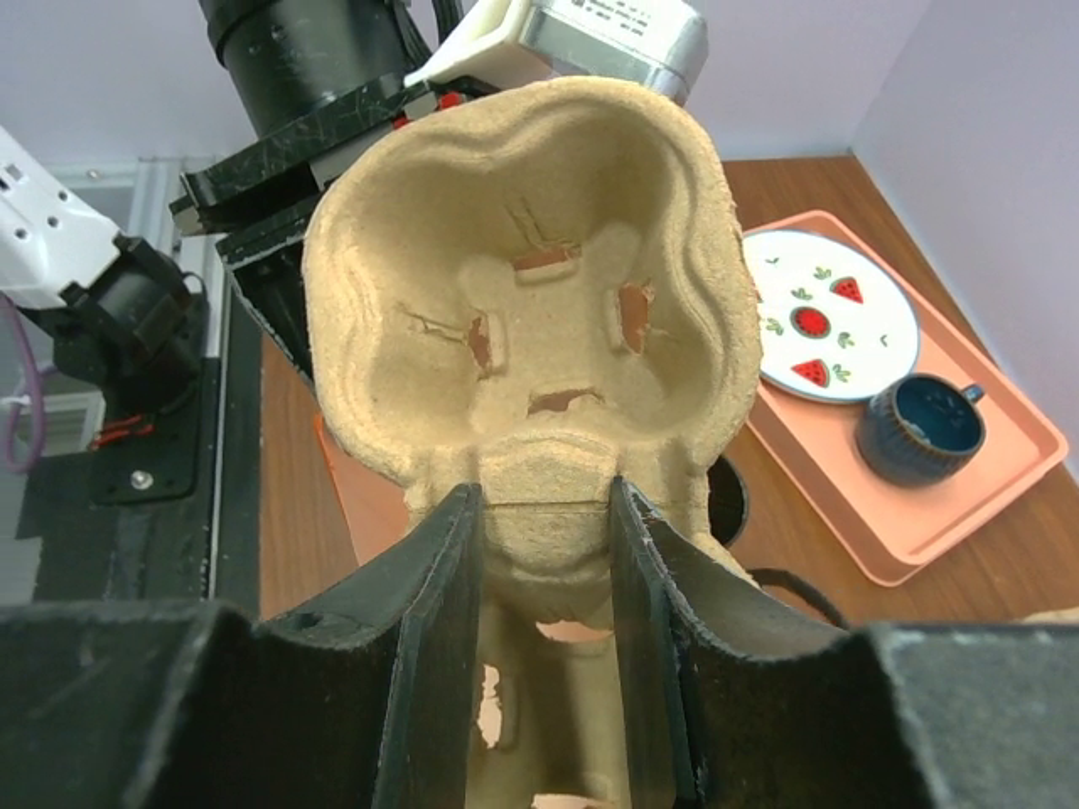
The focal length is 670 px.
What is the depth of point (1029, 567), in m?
0.546
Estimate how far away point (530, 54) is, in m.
0.166
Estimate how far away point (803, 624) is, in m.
0.072
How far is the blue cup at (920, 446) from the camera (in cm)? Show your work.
True size ≈ 9.1 cm
Edges: (920, 375), (920, 486)
Size in pixels = 486 - 375 = 111 px
Depth = focal length · true size / size in pixels = 670 · 9.1 / 111 = 54.9 cm
